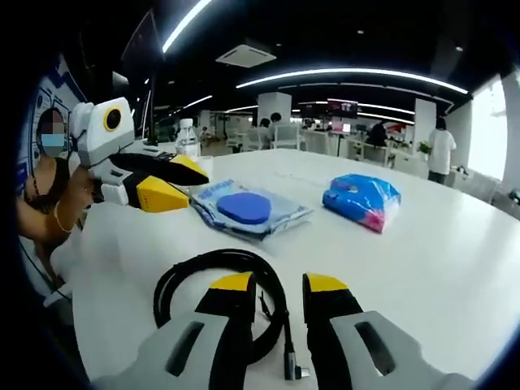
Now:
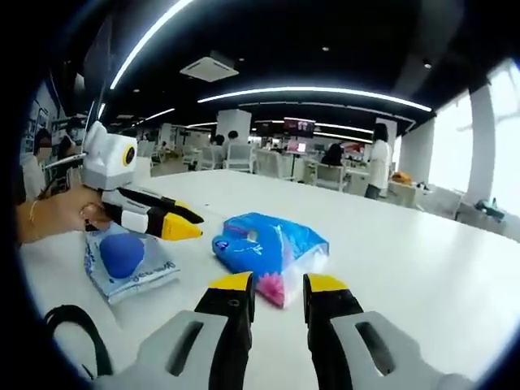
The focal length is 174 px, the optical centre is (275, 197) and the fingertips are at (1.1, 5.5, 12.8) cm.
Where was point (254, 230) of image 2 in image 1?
[355, 185]
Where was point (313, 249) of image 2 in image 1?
[392, 199]
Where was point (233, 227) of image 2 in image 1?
[339, 183]
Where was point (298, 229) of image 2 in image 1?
[384, 184]
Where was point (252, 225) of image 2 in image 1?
[353, 182]
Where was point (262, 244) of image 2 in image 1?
[363, 194]
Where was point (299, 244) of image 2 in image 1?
[386, 193]
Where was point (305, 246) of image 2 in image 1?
[389, 196]
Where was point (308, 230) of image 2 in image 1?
[389, 185]
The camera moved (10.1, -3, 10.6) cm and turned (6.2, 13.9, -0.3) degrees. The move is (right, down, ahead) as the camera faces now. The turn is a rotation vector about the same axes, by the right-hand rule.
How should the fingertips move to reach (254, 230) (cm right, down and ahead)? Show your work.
In image 1: (355, 185)
Lens distortion: too large to triangulate
Depth by eye ≈ 22.3 cm
Right of the camera = (x − centre x) × depth ÷ focal length = (254 − 275) × 22.3 ÷ 174 = -2.7 cm
Down from the camera = (y − centre y) × depth ÷ focal length = (230 − 197) × 22.3 ÷ 174 = 4.2 cm
Offset = (right, down, depth) − fingertips = (-2.7, 4.2, 22.3) − (1.1, 5.5, 12.8) = (-3.8, -1.3, 9.5) cm
Would closing now pinch that exact spot? no
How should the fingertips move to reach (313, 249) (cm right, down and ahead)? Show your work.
In image 1: (392, 199)
Lens distortion: too large to triangulate
Depth by eye ≈ 20.0 cm
Right of the camera ≈ 4.6 cm
Down from the camera ≈ 6.3 cm
Offset = (right, down, depth) − fingertips = (4.6, 6.3, 20.0) − (1.1, 5.5, 12.8) = (3.5, 0.8, 7.2) cm
Would closing now pinch that exact spot? no
